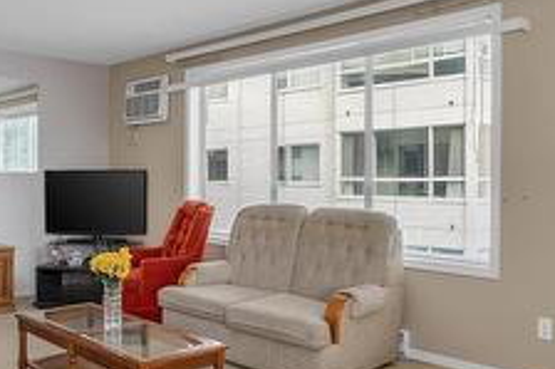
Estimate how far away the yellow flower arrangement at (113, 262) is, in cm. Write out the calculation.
Edges: (88, 264), (133, 264)
Real size ≈ 24.1 cm
Apparent size = 133 - 88 = 45 px
Focal length ≈ 590 px
Distance = focal length · real size / apparent size = 590 · 24.1 / 45 = 316.0 cm
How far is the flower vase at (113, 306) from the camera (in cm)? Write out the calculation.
Edges: (112, 279), (112, 333)
Real size ≈ 29.7 cm
Apparent size = 333 - 279 = 54 px
Distance = focal length · real size / apparent size = 590 · 29.7 / 54 = 324.5 cm
